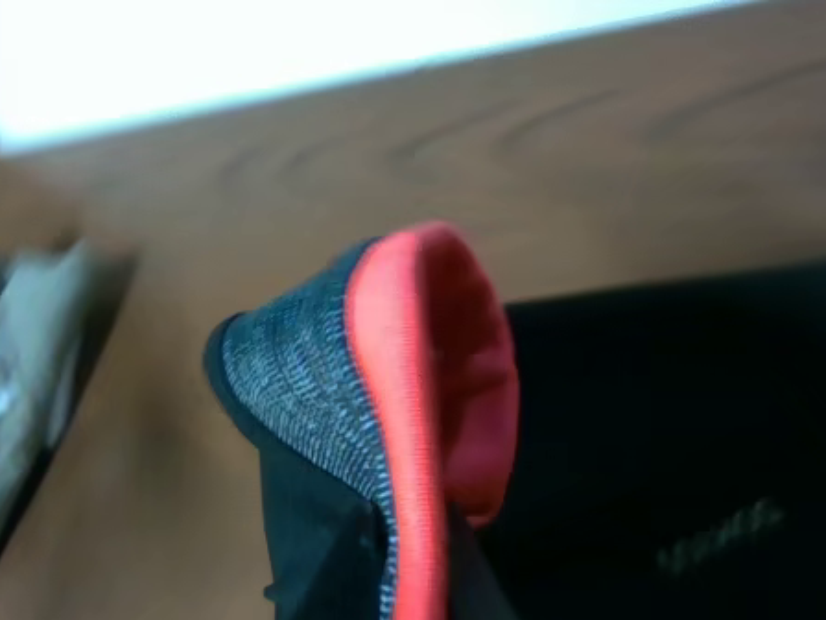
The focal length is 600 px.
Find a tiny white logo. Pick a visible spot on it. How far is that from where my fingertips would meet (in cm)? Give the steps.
Where the fingertips would meet: pixel (408, 549), depth ≈ 9.5 cm
Tiny white logo: pixel (760, 515), depth ≈ 25.4 cm
Forward = object depth - fingertip depth = 25.4 - 9.5 = 15.9 cm
Right of the fingertips ≈ 15.1 cm
Down from the fingertips ≈ 4.5 cm
Total distance = √(forward² + right² + down²) = √(15.9² + 15.1² + 4.5²) = 22.4 cm
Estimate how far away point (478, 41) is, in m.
0.475
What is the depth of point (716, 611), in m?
0.246
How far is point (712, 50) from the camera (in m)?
0.376
